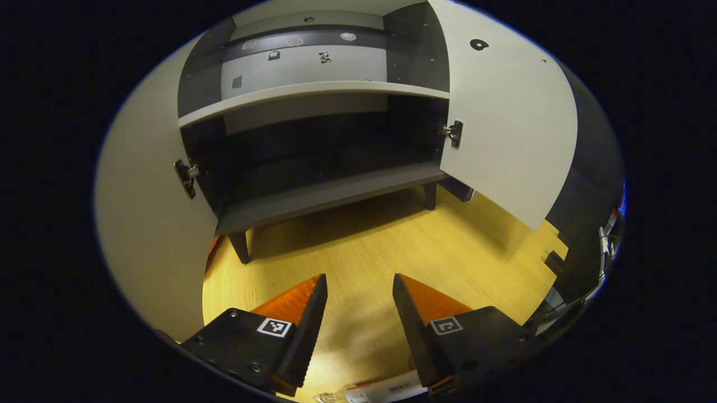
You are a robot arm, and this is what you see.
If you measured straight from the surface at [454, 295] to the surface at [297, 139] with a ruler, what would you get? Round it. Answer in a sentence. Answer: Measured in 3D, the distance from the surface at [454, 295] to the surface at [297, 139] is 20 inches.
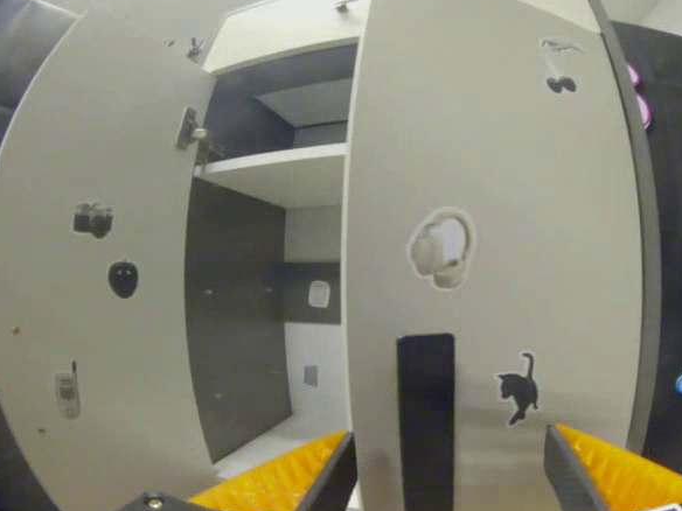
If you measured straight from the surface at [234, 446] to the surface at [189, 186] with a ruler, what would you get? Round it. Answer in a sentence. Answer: Measured in 3D, the distance from the surface at [234, 446] to the surface at [189, 186] is 16 inches.
